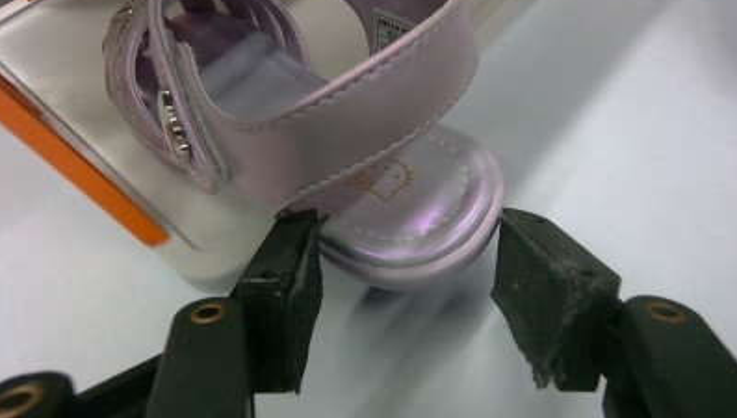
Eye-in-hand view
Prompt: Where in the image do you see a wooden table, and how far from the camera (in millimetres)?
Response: No wooden table in view

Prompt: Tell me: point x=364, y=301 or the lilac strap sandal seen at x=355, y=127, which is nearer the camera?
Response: The lilac strap sandal seen at x=355, y=127

